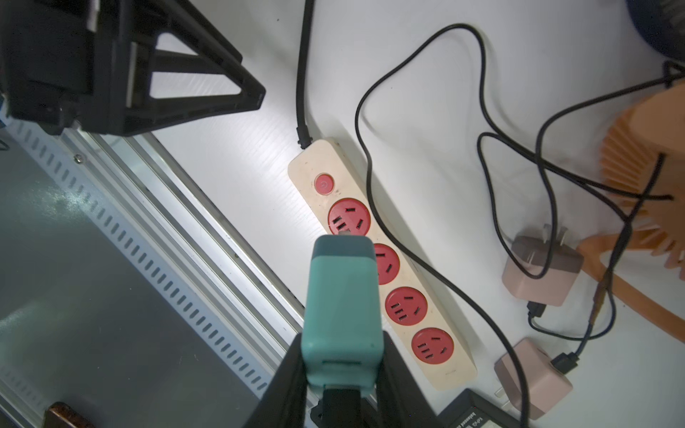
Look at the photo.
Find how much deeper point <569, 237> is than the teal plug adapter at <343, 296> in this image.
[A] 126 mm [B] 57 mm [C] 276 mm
[A] 126 mm
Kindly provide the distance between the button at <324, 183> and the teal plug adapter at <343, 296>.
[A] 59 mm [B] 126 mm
[B] 126 mm
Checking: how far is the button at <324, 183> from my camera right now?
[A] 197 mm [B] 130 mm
[A] 197 mm
